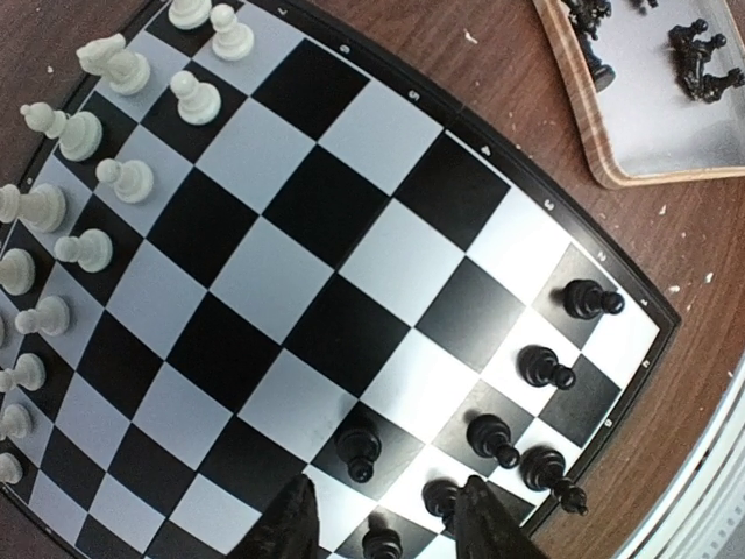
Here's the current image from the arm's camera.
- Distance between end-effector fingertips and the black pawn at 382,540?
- 6.1 cm.
